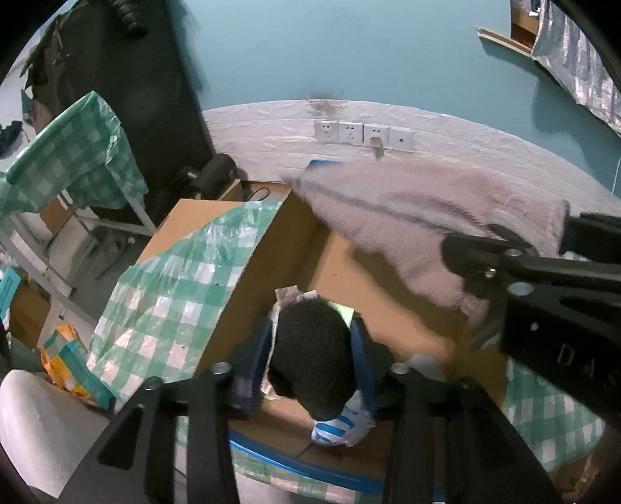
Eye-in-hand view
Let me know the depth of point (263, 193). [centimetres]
102.8 cm
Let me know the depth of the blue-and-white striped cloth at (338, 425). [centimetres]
16.7 cm
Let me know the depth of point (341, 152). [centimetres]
79.0 cm
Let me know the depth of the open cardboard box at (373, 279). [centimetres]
30.0 cm
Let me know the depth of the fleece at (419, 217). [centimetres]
11.2 cm
